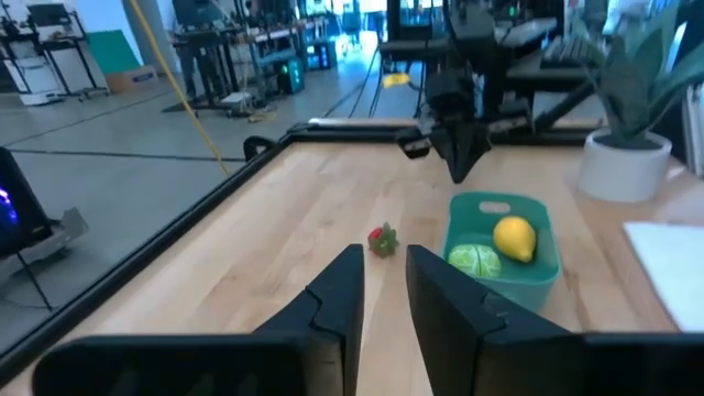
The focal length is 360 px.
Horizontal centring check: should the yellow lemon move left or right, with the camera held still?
left

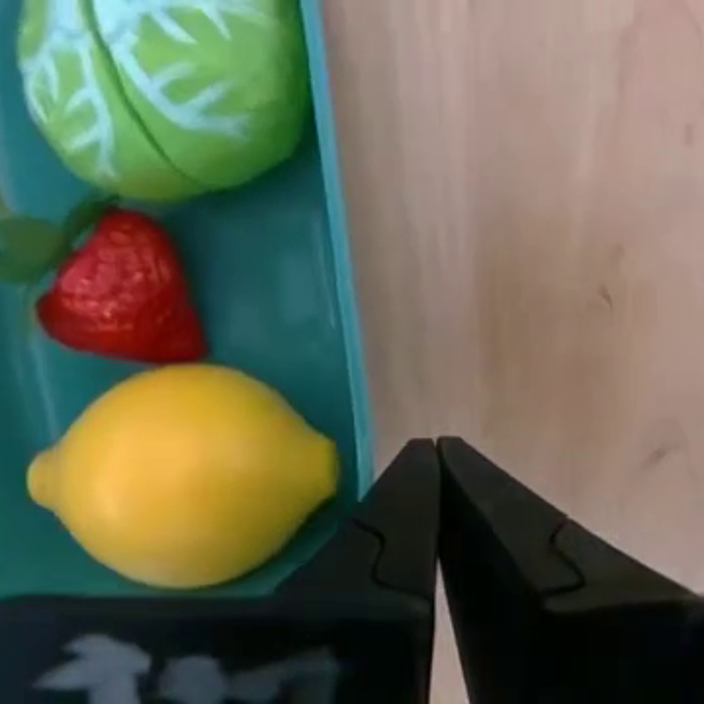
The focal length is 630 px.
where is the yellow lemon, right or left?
left

